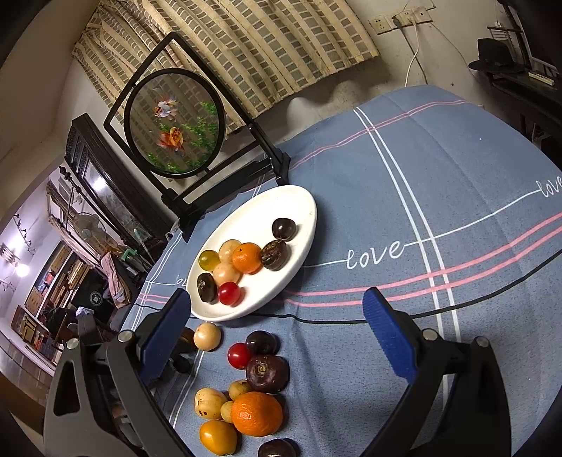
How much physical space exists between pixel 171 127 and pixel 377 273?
53.3 centimetres

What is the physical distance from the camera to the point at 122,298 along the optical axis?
5.383ft

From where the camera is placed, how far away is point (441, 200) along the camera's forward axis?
0.18 meters

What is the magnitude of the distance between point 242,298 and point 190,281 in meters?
0.13

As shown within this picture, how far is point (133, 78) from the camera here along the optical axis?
0.34 metres

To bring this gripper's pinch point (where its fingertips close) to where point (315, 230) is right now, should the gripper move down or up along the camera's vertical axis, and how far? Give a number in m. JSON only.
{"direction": "up", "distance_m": 0.035}

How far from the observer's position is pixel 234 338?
246mm

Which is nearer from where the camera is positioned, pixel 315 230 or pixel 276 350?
pixel 276 350

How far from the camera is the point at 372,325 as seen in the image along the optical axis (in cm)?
9.5

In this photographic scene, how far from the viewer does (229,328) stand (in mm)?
264

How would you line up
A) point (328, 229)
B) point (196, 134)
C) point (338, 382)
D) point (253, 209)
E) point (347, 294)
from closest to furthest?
1. point (338, 382)
2. point (347, 294)
3. point (328, 229)
4. point (253, 209)
5. point (196, 134)

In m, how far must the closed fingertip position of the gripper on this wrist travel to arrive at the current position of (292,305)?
0.11

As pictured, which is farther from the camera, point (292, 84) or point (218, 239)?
point (292, 84)

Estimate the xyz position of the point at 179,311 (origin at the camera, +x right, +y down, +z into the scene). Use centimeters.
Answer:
(-4.8, 4.0, 9.2)

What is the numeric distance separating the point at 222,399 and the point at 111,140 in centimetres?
188.2

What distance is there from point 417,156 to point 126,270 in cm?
235.8

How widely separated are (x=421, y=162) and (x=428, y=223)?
0.11 metres

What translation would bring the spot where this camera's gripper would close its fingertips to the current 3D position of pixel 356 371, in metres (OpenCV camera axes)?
(0.063, 0.079, 0.011)

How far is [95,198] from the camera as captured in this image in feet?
4.73

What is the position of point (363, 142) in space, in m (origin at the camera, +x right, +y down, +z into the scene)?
(0.157, -0.161, 0.355)

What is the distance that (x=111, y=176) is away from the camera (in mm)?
1243

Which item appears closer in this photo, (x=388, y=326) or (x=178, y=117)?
(x=388, y=326)

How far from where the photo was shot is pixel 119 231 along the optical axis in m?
1.65

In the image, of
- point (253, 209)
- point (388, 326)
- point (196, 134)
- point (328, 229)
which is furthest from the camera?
point (196, 134)

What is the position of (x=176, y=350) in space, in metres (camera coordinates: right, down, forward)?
(-0.142, 0.168, 0.241)

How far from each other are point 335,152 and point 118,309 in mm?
2479

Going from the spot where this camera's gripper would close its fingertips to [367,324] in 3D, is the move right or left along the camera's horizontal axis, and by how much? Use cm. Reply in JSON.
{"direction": "right", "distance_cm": 7.7}
